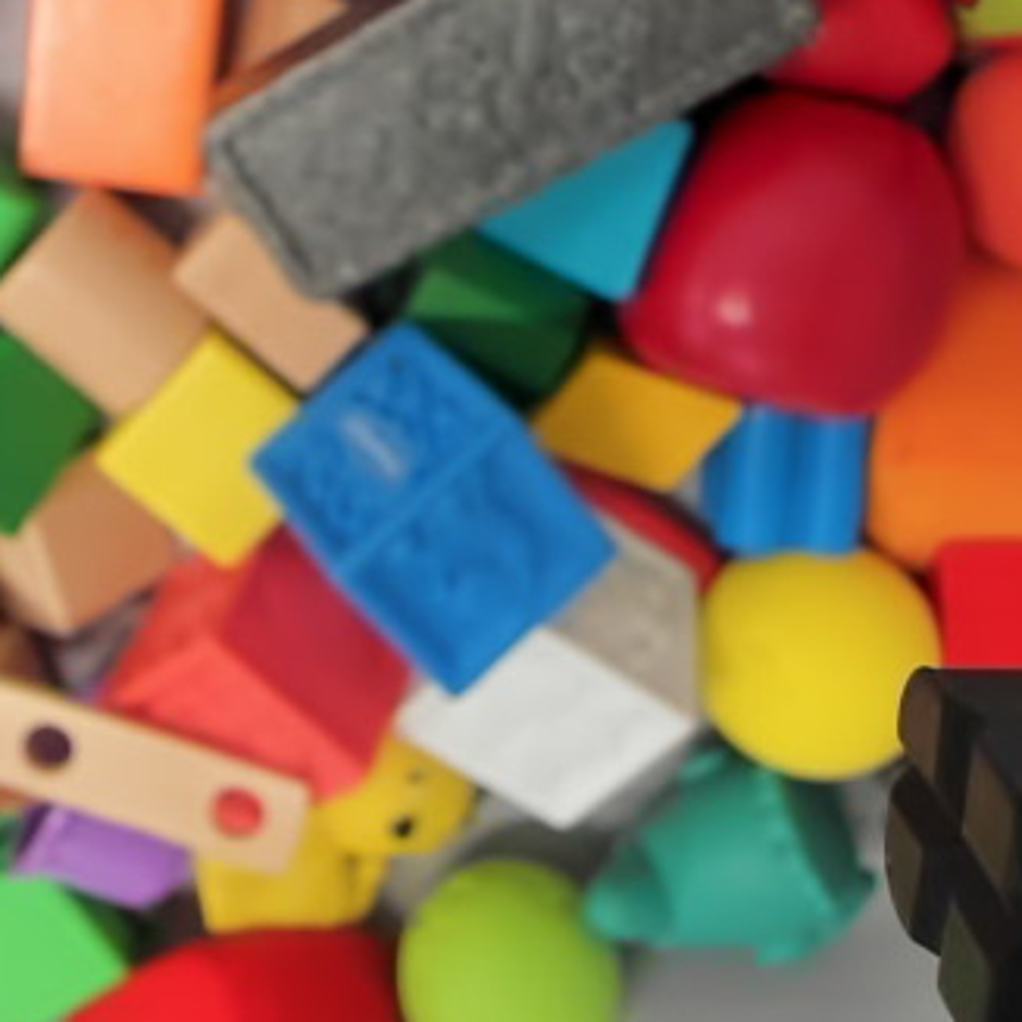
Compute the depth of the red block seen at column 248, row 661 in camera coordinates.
~37 cm.
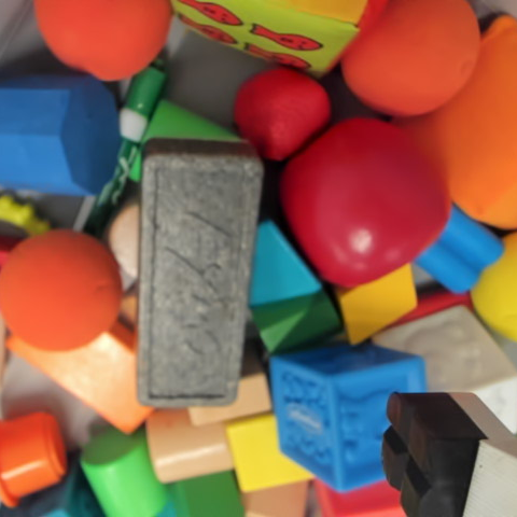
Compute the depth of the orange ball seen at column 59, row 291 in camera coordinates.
~24 cm.
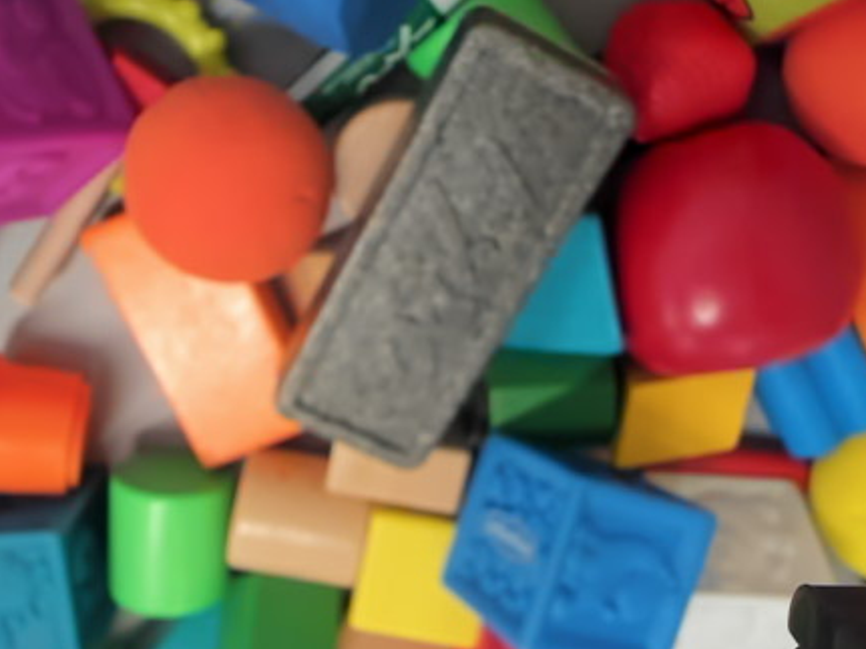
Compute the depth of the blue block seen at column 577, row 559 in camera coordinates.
~29 cm.
